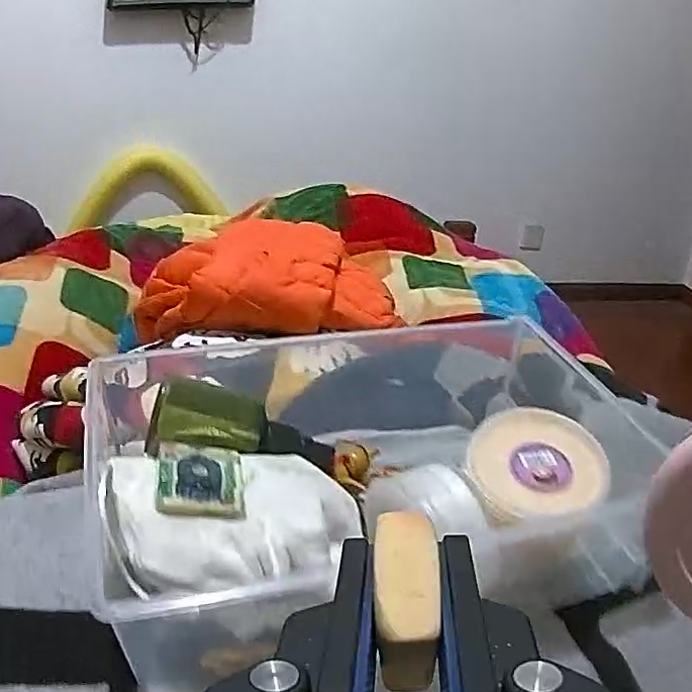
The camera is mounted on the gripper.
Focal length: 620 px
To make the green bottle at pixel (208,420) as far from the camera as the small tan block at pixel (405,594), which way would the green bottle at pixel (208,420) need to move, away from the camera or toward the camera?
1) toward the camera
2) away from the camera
1) toward the camera

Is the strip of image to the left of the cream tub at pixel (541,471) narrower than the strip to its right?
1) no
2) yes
1) no

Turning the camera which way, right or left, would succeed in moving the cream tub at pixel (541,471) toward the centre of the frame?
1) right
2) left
1) right

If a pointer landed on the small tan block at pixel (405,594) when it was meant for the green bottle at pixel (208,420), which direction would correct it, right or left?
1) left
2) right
1) left

